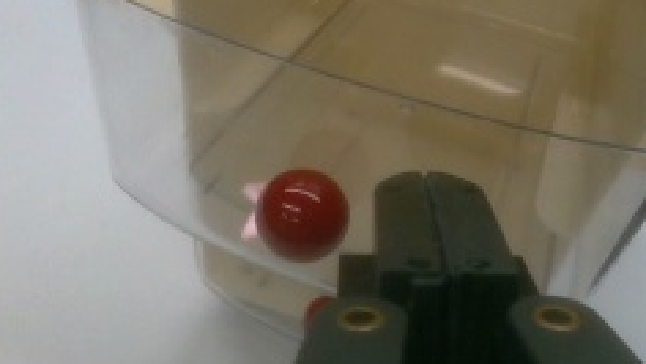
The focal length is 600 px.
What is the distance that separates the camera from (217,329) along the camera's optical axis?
0.253 meters

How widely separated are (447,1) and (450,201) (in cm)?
20.6

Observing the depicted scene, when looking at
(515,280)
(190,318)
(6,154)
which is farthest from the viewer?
(6,154)

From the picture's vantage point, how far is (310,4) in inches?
9.86

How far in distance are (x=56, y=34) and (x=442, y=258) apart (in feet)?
1.262

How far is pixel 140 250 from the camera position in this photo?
0.280m

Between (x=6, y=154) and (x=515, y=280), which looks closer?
(x=515, y=280)

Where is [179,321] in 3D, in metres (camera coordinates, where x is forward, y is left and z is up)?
(0.255, 0.060, -0.059)

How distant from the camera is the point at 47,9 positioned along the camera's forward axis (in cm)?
42.1

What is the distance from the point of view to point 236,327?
0.835ft

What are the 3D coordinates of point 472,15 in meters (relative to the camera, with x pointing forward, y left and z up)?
(0.279, -0.072, 0.080)

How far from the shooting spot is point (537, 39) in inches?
10.65

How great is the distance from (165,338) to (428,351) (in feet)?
0.629

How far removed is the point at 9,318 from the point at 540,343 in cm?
24.1

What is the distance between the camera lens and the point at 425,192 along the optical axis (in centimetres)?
10.8

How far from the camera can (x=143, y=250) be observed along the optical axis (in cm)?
28.0

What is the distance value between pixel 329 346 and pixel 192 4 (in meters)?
0.128

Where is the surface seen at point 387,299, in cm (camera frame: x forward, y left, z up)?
(8.1, -0.9, -1.6)

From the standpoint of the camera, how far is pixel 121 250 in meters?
0.279

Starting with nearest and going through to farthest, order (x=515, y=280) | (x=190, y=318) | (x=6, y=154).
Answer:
(x=515, y=280) → (x=190, y=318) → (x=6, y=154)

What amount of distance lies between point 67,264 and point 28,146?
0.086 metres

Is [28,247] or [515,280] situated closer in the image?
[515,280]
